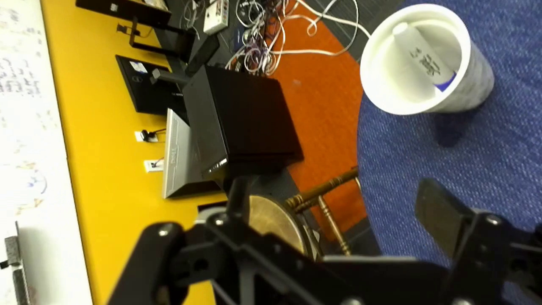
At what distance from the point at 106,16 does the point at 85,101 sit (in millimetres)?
831

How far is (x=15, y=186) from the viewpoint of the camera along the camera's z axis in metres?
1.094

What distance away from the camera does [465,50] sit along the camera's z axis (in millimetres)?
228

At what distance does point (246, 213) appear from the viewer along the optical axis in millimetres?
137

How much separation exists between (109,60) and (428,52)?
190.5 centimetres

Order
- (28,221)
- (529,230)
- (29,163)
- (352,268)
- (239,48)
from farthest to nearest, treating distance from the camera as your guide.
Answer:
(239,48)
(29,163)
(28,221)
(529,230)
(352,268)

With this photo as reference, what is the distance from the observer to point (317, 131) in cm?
134.2

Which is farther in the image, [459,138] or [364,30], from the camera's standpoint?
[364,30]

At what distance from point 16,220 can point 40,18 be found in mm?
1208

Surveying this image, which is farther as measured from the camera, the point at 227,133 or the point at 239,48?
the point at 239,48

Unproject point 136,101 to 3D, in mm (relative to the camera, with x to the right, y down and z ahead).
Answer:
(-685, -257, 1563)

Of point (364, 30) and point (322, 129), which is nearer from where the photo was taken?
point (364, 30)

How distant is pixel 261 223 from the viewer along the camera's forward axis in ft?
2.630

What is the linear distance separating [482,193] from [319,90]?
1.041 metres

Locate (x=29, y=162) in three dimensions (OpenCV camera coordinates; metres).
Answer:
(-0.916, 0.037, 1.169)

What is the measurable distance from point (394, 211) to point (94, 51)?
74.57 inches

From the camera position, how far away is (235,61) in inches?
66.78

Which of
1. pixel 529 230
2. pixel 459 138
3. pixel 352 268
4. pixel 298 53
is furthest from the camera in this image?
pixel 298 53

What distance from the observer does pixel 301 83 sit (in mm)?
1406

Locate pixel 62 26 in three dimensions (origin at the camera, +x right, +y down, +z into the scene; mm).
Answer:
(-1174, -703, 1733)

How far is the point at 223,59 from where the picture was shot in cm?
181.8

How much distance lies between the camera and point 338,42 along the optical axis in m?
1.272

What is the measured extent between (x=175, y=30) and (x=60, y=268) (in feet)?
5.025
